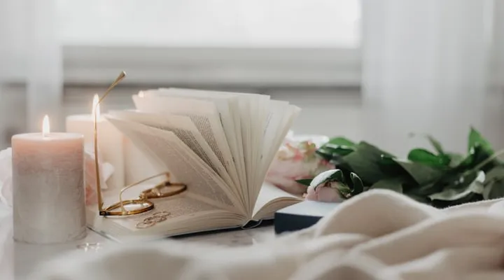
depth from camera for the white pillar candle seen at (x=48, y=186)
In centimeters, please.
It's 86.1 cm away.

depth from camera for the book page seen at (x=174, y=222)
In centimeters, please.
It's 88.8 cm away.

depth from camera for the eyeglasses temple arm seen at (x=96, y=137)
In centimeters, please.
It's 93.3 cm away.

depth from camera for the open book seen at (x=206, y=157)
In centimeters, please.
It's 92.9 cm away.

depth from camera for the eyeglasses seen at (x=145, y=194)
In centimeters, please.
It's 98.9 cm away.

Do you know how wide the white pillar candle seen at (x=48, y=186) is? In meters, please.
Something like 0.060 m.

